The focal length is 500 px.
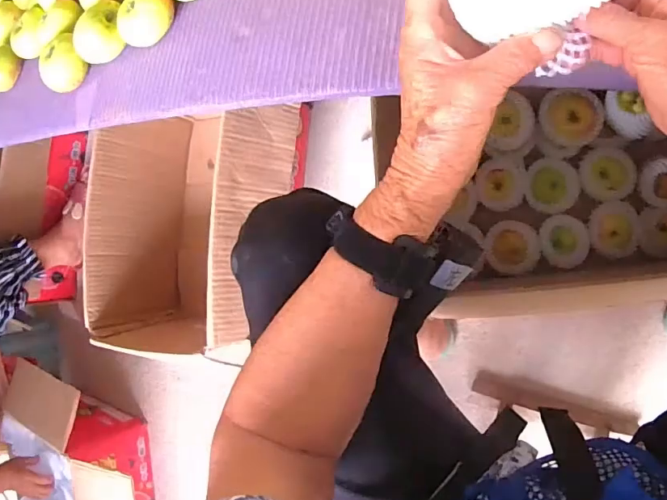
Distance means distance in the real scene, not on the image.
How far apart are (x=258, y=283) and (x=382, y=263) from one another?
0.107 metres

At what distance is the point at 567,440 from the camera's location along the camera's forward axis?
14.78 inches

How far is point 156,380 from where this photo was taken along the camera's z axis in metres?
0.992

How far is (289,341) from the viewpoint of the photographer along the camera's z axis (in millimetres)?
296

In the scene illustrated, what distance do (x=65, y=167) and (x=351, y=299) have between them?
3.341 ft

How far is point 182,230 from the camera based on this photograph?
96.5 cm

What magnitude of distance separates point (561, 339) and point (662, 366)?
0.169 metres

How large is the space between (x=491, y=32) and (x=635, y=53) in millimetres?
78

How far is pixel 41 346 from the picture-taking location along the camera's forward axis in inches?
45.65

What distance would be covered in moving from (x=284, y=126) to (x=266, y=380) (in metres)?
0.469

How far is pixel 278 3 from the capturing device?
396 mm

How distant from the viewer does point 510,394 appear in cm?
69.5

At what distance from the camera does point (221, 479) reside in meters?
0.296

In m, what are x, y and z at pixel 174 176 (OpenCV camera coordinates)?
(-0.312, -0.135, 0.916)

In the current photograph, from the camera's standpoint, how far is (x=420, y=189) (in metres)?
0.263

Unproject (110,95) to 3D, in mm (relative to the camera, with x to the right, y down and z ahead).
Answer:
(-247, -155, 471)

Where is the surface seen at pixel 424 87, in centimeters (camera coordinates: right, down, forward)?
(4.5, -8.6, 24.9)
